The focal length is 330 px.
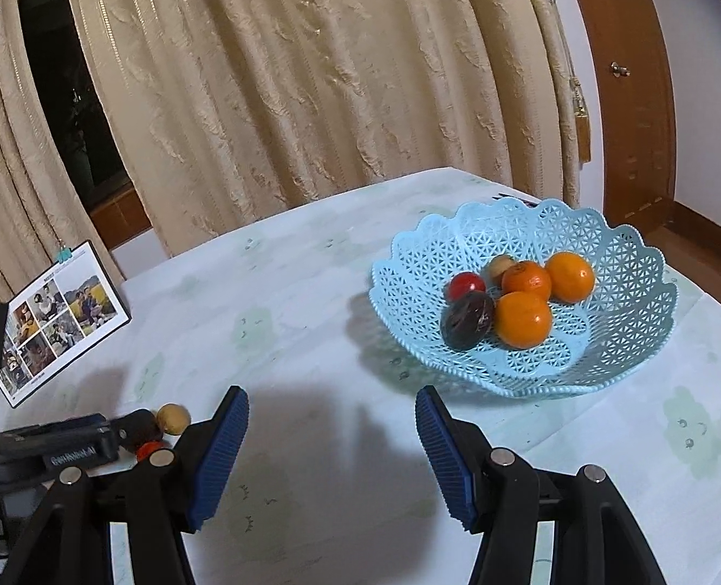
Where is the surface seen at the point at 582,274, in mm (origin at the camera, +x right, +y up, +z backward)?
(165, 16, -207)

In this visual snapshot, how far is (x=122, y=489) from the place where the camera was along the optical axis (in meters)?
0.057

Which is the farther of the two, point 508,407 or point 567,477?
point 508,407

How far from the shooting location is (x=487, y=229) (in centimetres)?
28.5

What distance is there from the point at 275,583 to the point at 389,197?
0.494 meters

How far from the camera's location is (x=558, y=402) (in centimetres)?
16.7

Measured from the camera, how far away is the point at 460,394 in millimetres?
194

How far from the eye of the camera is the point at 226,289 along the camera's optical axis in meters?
0.397

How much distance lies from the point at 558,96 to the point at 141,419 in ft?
3.613

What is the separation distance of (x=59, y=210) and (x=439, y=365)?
828mm

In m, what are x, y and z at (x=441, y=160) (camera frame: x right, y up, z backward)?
(0.213, 0.341, -0.797)

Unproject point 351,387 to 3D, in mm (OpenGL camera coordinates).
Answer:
(-6, -65, -222)

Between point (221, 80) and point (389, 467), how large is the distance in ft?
2.566

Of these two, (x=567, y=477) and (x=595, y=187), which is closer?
(x=567, y=477)

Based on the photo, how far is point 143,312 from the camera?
0.418 metres

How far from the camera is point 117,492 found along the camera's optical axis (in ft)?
0.181

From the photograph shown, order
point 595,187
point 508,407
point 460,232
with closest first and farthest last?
point 508,407, point 460,232, point 595,187

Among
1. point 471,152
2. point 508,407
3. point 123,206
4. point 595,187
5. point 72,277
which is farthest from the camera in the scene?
point 595,187

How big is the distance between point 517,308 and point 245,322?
0.253m

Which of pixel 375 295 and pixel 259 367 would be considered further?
pixel 259 367

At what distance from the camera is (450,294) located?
0.251m

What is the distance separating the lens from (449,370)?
0.494 feet

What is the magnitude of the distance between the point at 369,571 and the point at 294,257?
360mm
